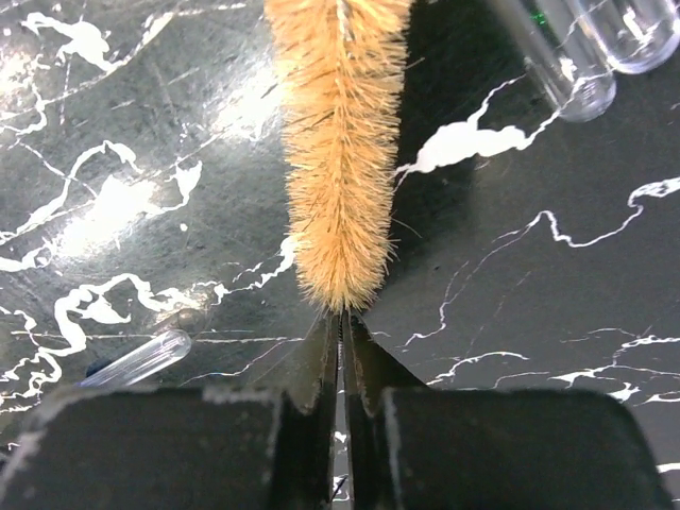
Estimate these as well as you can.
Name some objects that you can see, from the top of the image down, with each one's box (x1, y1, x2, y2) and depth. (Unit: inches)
1. clear test tube: [487, 0, 616, 122], 3.6 in
2. clear test tube: [568, 0, 680, 74], 3.4 in
3. clear test tube: [78, 329, 191, 387], 6.6 in

